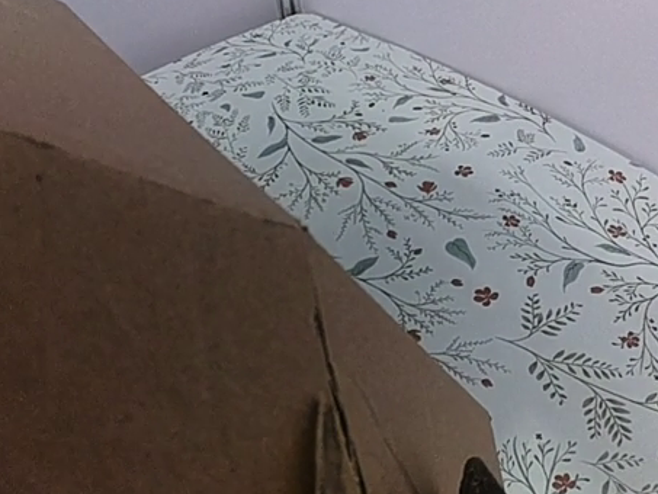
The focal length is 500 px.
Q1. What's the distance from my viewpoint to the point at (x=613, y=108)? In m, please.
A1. 0.406 m

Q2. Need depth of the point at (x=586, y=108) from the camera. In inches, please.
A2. 17.1 in

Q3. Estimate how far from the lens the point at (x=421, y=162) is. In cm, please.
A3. 44.9 cm

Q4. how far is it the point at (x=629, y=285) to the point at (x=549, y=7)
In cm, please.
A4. 27.9 cm

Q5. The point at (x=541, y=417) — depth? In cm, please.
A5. 26.5 cm

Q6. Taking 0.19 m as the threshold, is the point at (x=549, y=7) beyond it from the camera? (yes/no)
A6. yes

